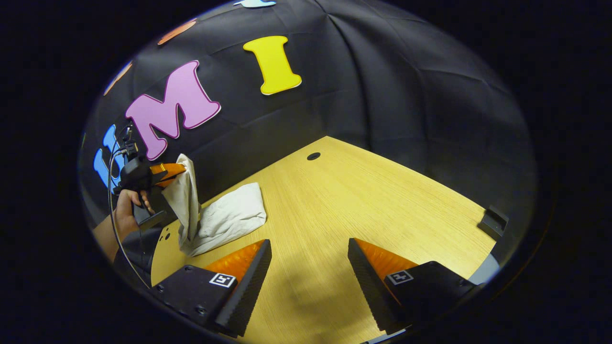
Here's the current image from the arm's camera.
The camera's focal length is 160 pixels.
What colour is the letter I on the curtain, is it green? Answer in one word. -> Yellow
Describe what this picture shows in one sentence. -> A fisheye view past two gripper fingers shows a wooden table with a pale cloth item being held by another gripper, in front of a dark curtain with colourful letters.
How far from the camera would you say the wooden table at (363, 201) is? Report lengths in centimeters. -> roughly 31 cm
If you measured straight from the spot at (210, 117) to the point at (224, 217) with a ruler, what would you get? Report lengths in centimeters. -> roughly 40 cm
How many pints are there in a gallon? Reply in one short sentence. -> There are eight pints in a gallon.
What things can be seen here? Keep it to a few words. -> Table, pale cloth, grippers, hand, letters, dark curtain
